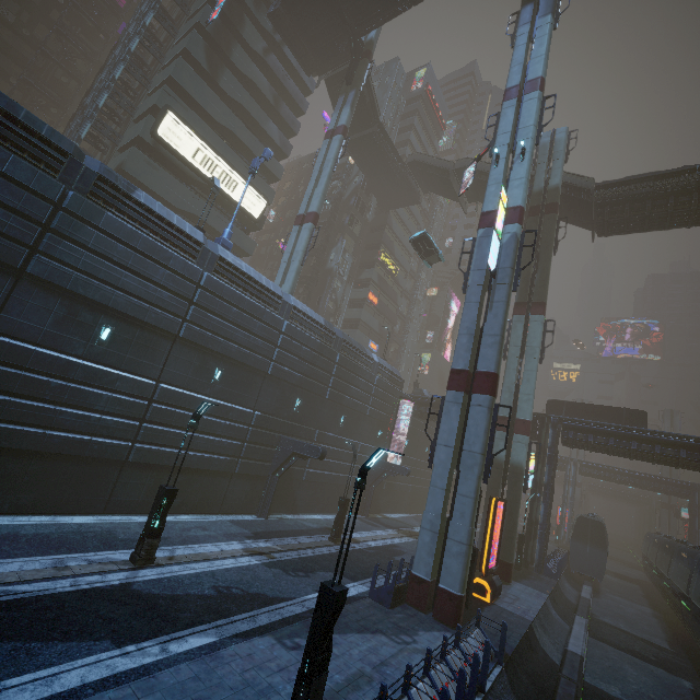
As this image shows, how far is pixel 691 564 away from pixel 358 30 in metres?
50.8

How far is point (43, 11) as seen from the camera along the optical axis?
41344mm

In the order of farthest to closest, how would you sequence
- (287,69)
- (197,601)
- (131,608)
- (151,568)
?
(287,69)
(151,568)
(197,601)
(131,608)

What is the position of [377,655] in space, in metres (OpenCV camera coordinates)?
(0.81, 8.91, 10.20)

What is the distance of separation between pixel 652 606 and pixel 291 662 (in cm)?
3935

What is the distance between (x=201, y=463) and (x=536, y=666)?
1711cm

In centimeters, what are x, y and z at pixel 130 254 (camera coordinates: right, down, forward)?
(-948, -414, 1512)

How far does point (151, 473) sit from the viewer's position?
54.3ft

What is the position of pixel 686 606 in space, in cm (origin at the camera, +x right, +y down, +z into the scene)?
(2105, 1605, 2191)

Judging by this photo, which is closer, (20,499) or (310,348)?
(20,499)

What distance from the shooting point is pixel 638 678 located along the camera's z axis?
1602 centimetres

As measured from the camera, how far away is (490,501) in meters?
18.3

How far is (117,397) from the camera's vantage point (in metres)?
15.0

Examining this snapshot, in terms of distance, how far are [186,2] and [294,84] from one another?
36.0ft

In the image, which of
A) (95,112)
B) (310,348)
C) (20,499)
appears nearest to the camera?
(20,499)

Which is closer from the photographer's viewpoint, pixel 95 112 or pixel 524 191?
pixel 524 191

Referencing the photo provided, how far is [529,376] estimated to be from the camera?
24.9m

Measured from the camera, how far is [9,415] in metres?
12.4

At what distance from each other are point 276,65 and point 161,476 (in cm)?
3904

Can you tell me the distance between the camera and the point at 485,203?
19.2 metres

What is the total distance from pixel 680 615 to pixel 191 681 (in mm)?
32427

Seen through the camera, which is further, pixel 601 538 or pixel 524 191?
pixel 601 538

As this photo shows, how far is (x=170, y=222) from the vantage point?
16.8 meters
